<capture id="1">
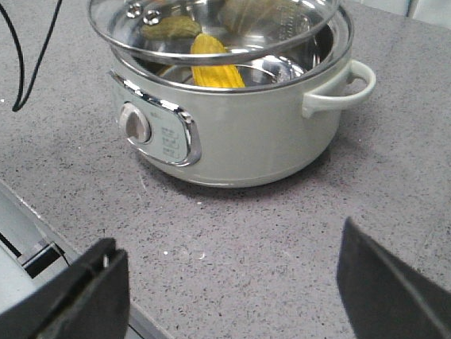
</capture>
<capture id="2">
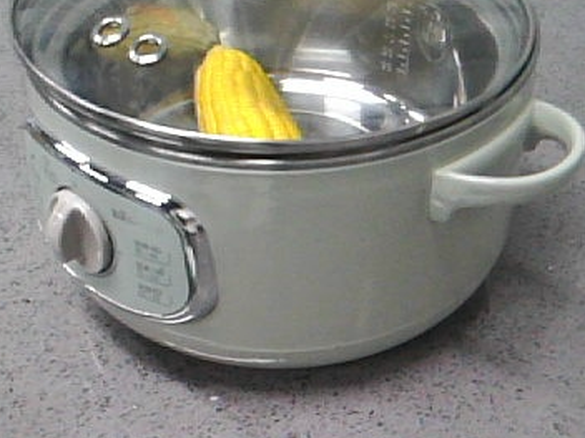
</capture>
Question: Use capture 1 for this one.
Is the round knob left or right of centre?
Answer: left

